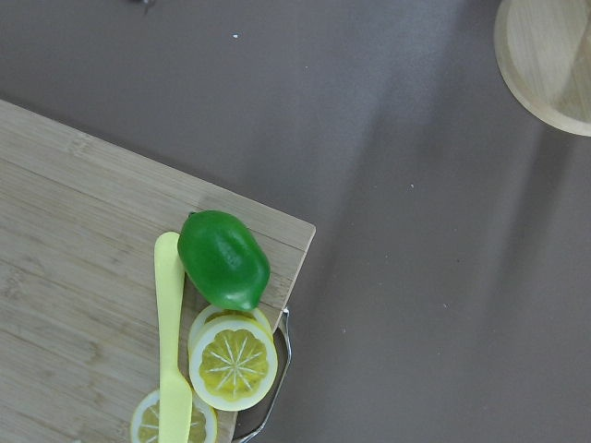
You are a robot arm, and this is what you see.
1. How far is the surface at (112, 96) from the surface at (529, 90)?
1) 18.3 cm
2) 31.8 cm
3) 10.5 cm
2) 31.8 cm
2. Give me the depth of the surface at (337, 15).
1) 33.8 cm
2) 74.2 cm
1) 33.8 cm
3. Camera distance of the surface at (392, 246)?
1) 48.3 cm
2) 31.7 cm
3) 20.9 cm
2) 31.7 cm
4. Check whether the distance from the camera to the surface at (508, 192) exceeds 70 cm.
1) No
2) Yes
1) No
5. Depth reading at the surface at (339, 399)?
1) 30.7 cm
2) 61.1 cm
1) 30.7 cm
